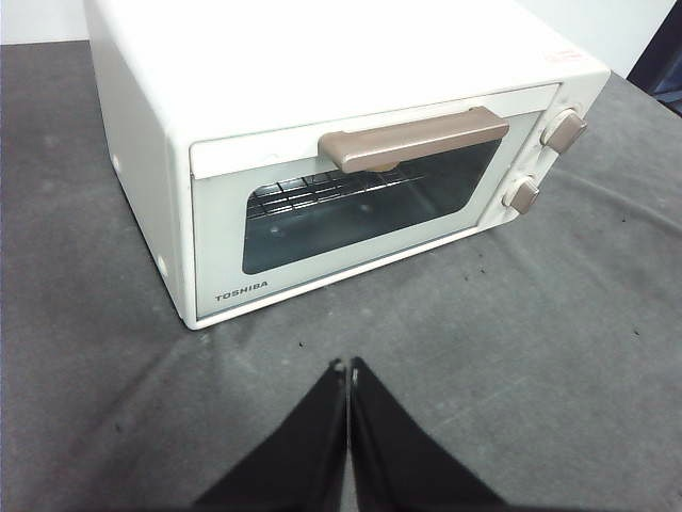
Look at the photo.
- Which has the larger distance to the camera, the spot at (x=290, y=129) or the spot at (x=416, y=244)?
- The farther one is the spot at (x=416, y=244).
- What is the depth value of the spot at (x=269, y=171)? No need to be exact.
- That's 282 millimeters.
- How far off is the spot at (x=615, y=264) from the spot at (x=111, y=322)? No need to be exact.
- Just about 533 millimeters.
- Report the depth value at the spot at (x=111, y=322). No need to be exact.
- The spot at (x=111, y=322) sits about 385 millimeters away.
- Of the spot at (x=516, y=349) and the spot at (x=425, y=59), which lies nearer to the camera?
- The spot at (x=425, y=59) sits closer.
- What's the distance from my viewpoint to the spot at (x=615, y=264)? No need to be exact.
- Around 567 millimeters.
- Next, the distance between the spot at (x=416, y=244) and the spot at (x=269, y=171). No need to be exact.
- Estimated: 217 millimeters.
